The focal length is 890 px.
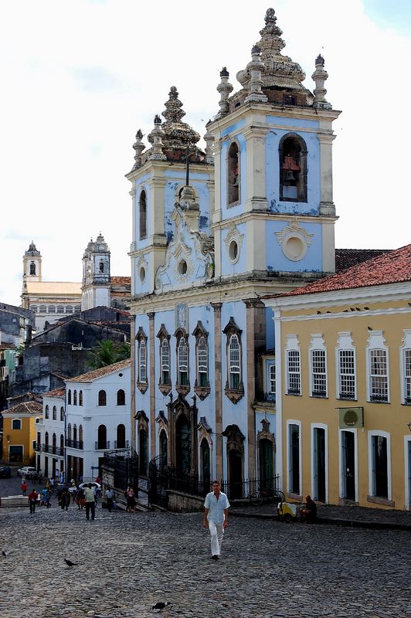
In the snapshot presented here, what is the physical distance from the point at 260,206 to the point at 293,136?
2799mm

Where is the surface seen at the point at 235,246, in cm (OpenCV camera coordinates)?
(101, -212, 3022)

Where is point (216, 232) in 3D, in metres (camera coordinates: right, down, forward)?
(0.39, -2.71, 31.22)

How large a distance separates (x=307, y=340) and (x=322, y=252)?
638cm

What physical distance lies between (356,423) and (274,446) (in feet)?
18.4

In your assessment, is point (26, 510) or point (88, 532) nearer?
point (88, 532)

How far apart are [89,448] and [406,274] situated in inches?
1272

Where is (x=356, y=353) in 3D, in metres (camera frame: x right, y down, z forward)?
(3.79, 1.11, 22.25)

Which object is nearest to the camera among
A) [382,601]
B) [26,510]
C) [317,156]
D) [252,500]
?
[382,601]

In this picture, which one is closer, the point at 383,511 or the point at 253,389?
the point at 383,511

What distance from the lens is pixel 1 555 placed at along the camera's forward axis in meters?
16.2

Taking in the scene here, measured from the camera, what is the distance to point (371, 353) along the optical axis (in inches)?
855

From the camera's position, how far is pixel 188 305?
33438 mm

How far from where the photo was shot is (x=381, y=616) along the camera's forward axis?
1014 centimetres

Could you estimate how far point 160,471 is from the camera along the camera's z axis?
35281mm

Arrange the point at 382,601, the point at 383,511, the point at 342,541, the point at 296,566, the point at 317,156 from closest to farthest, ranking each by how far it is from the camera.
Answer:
the point at 382,601, the point at 296,566, the point at 342,541, the point at 383,511, the point at 317,156

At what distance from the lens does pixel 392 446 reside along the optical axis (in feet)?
68.2

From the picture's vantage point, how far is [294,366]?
82.4 ft

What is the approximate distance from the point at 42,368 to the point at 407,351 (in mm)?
50435

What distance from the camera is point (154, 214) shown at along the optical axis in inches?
1480

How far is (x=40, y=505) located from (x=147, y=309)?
969 centimetres

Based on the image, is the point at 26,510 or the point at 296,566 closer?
the point at 296,566

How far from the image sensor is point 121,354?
6462cm
